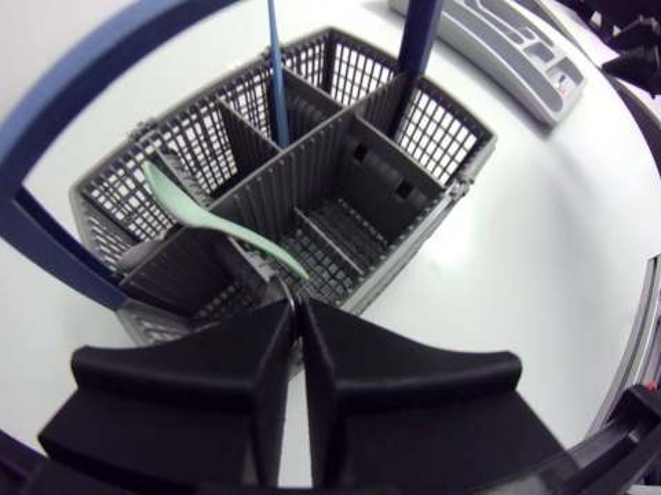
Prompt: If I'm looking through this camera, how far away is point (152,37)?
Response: Around 47 millimeters.

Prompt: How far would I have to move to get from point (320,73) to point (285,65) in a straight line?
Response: Around 43 millimeters.

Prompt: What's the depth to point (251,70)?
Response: Around 173 millimeters.

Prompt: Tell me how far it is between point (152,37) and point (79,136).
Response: Around 364 millimeters.

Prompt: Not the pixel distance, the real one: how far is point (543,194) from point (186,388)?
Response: Around 389 millimeters.

